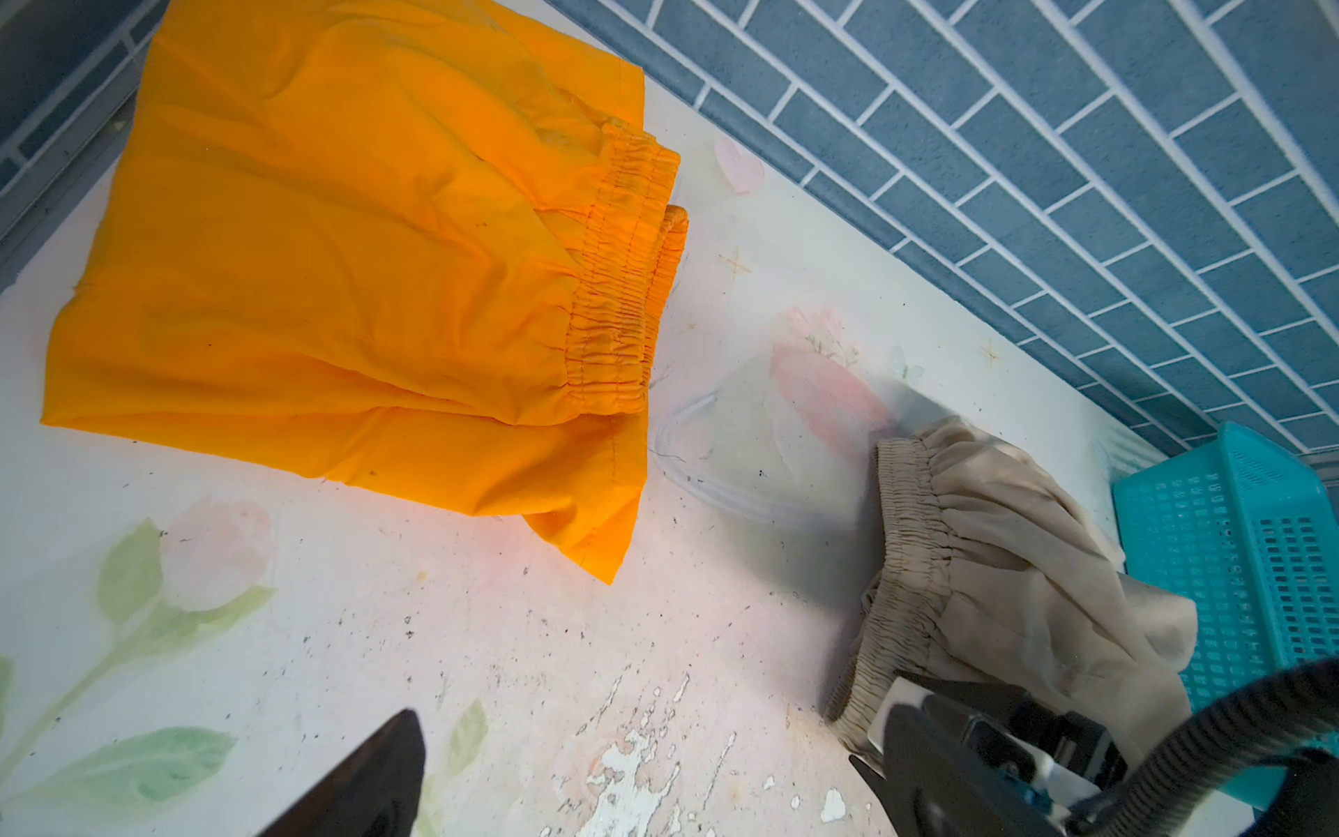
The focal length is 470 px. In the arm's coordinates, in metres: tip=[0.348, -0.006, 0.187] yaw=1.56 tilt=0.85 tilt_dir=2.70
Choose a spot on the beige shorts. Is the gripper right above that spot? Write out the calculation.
Beige shorts: at (999, 579)
Going straight down, the gripper lands at: (502, 649)
Offset right in the image ≈ 0.285 m
Offset up in the image ≈ 0.033 m
Image right, in the arm's axes = (cos(yaw), sin(yaw)) = (cos(1.56), sin(1.56)) = (0.011, 1.000)
Image up, in the arm's axes = (-sin(yaw), cos(yaw)) = (-1.000, 0.011)
Move = offset right · image right + offset up · image up = 0.285 · (0.011, 1.000) + 0.033 · (-1.000, 0.011) = (-0.030, 0.285) m
New position = tip + move = (0.348, -0.006) + (-0.030, 0.285) = (0.318, 0.279) m
Length of the move = √((-0.030)² + 0.285²) = 0.287 m
Lined up (within 0.02 m)? 0.287 ≥ 0.02, so no
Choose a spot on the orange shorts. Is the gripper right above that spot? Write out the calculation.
Orange shorts: at (347, 276)
Going straight down, the gripper lands at: (502, 649)
Offset right in the image ≈ -0.088 m
Offset up in the image ≈ 0.152 m
Image right, in the arm's axes = (cos(yaw), sin(yaw)) = (cos(1.56), sin(1.56)) = (0.011, 1.000)
Image up, in the arm's axes = (-sin(yaw), cos(yaw)) = (-1.000, 0.011)
Move = offset right · image right + offset up · image up = -0.088 · (0.011, 1.000) + 0.152 · (-1.000, 0.011) = (-0.153, -0.086) m
New position = tip + move = (0.348, -0.006) + (-0.153, -0.086) = (0.195, -0.092) m
Length of the move = √((-0.153)² + (-0.086)²) = 0.176 m
Lined up (within 0.02 m)? 0.176 ≥ 0.02, so no
